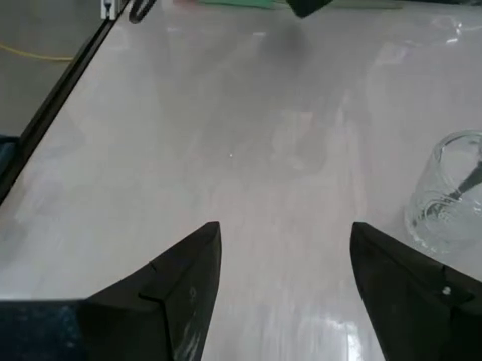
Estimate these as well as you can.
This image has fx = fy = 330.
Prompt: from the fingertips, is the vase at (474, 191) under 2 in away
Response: No

